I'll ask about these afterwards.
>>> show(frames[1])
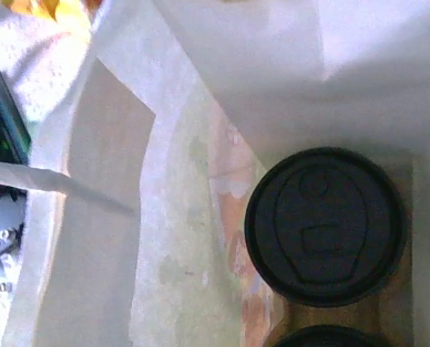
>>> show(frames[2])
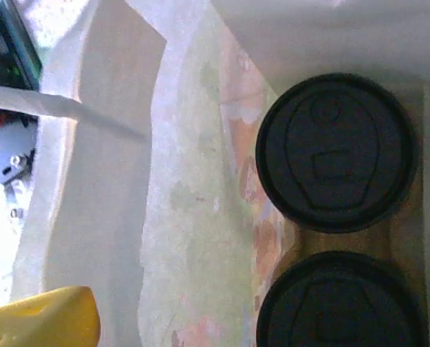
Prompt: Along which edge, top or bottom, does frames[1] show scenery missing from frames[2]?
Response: top

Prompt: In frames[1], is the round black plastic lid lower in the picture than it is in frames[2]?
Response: yes

